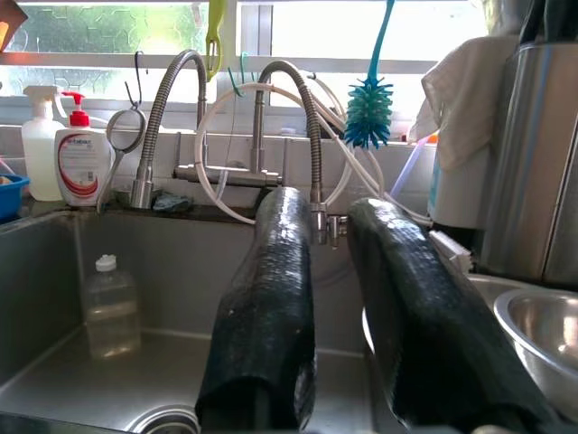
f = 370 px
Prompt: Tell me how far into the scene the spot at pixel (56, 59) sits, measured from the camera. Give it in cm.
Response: Depth: 65.8 cm.

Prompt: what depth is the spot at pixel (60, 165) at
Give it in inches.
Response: The camera is 24.0 in from the spot at pixel (60, 165).

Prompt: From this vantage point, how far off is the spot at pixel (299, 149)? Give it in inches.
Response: Approximately 23.4 in.

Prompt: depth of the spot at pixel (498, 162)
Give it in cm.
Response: The depth is 37.7 cm.

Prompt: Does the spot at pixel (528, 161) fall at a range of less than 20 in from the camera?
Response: Yes.

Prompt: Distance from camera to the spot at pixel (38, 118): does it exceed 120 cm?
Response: No.

